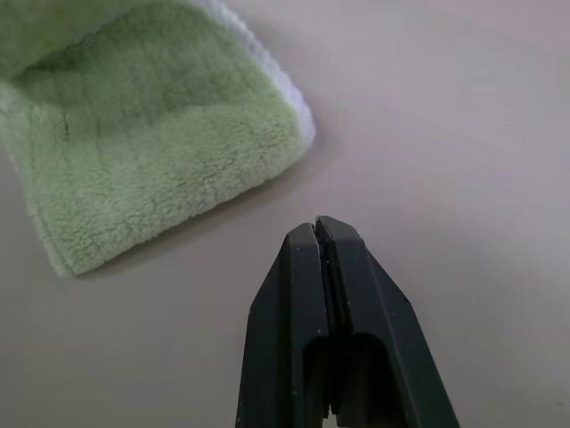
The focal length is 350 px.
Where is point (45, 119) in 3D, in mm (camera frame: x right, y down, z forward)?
(-94, -38, 140)

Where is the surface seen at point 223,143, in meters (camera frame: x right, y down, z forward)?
(-0.021, -0.026, 0.128)

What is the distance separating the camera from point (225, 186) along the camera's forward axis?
0.407ft

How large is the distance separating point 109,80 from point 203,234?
83mm

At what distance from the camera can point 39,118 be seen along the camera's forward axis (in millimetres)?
140

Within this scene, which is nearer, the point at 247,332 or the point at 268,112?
the point at 247,332

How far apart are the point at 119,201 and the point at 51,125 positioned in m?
0.05

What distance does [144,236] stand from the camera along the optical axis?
11.9cm

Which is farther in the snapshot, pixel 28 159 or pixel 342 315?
pixel 28 159

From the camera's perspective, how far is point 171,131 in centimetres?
13.2

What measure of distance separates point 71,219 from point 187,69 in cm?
7.5

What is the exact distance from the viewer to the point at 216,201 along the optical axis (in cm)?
12.4

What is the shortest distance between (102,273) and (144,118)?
6.1 centimetres

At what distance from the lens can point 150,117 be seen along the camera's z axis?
5.39 inches

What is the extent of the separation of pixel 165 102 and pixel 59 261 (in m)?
0.07

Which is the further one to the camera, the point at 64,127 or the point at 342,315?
the point at 64,127

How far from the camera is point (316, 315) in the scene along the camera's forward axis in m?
0.06

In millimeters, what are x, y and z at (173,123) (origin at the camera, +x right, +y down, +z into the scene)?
(-41, -35, 134)

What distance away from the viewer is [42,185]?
12.5 centimetres

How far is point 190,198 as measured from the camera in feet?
0.40

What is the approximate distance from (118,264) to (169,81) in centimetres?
7.7
